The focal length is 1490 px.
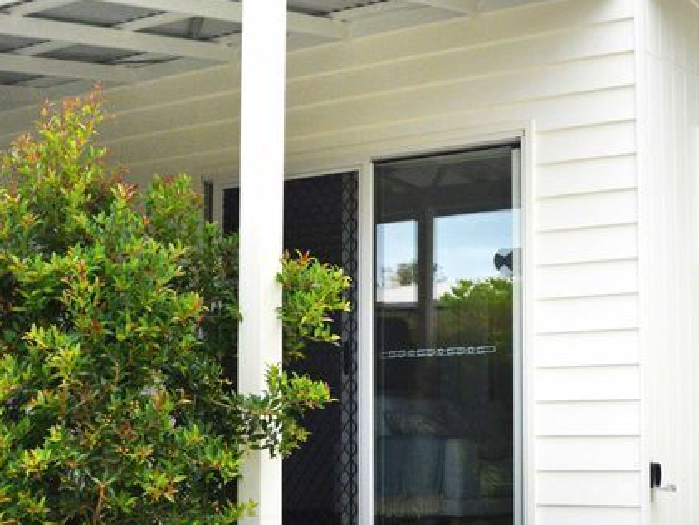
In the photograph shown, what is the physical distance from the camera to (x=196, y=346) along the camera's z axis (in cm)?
425

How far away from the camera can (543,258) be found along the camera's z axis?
19.3 ft

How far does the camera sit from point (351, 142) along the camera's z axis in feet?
21.2

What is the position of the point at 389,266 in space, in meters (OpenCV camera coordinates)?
(0.17, 0.02, 6.28)

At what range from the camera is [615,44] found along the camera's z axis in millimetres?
5817

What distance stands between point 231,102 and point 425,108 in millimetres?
1135

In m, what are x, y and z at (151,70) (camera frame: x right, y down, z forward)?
(-0.93, -0.91, 7.27)

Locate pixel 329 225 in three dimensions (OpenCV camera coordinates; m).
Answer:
(-0.08, -0.16, 6.50)

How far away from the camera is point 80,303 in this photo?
3.92 metres

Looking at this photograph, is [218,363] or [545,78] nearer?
[218,363]

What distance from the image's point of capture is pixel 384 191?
6353 mm

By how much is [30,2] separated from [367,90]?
141 centimetres

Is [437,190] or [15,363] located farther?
[437,190]

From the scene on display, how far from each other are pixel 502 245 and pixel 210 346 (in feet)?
6.50

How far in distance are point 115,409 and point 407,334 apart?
242 centimetres

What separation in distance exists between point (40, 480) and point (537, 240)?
2593 mm

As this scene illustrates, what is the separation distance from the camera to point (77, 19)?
635cm

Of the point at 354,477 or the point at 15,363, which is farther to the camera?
the point at 354,477

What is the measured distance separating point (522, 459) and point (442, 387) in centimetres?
47

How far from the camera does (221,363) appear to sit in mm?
4446

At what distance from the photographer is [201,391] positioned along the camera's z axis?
13.6 feet
